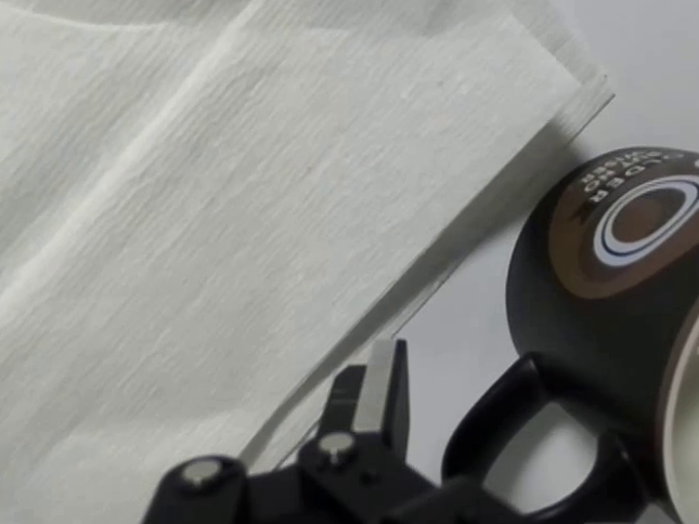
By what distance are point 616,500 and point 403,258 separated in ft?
0.277

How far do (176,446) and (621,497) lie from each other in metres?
0.121

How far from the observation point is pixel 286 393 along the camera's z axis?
0.215 metres

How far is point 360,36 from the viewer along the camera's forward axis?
7.40 inches

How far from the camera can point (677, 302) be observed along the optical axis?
0.460ft

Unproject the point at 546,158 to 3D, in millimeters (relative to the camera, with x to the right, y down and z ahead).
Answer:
(59, -31, 216)

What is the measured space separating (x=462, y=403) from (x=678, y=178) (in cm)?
9.9

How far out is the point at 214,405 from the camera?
0.212m

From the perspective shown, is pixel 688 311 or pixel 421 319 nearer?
pixel 688 311

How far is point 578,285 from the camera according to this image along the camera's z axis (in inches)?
7.00

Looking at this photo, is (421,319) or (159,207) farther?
(421,319)

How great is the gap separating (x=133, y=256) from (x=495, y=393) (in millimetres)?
102

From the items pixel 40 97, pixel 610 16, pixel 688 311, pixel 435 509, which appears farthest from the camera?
pixel 610 16

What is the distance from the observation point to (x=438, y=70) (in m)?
0.188

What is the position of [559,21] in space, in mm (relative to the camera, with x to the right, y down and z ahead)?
(60, -69, 205)

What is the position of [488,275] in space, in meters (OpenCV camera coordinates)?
(0.043, 0.004, 0.223)

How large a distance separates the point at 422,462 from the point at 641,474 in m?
0.092

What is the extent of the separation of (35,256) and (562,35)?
5.94 inches

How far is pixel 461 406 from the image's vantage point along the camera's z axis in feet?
0.760

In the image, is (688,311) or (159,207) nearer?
(688,311)

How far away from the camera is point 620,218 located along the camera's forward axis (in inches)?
6.90

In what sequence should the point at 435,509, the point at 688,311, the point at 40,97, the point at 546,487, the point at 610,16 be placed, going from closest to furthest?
the point at 435,509
the point at 688,311
the point at 40,97
the point at 610,16
the point at 546,487

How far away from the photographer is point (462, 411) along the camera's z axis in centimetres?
23.2
